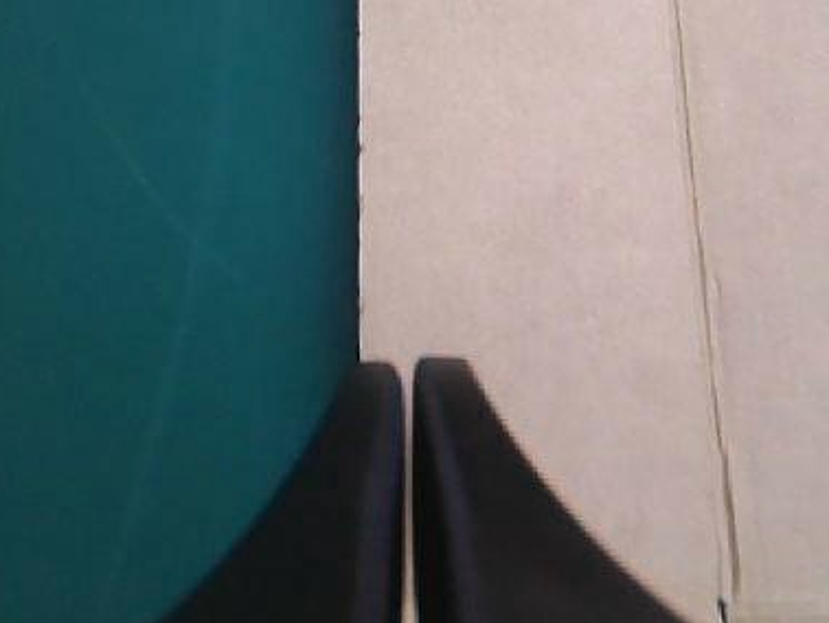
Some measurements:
Relative to my gripper, is the brown cut-cardboard box at (737, 16) on the left or the right?

right

Looking at this photo, what's the depth of the brown cut-cardboard box at (737, 16)?

0.328 m

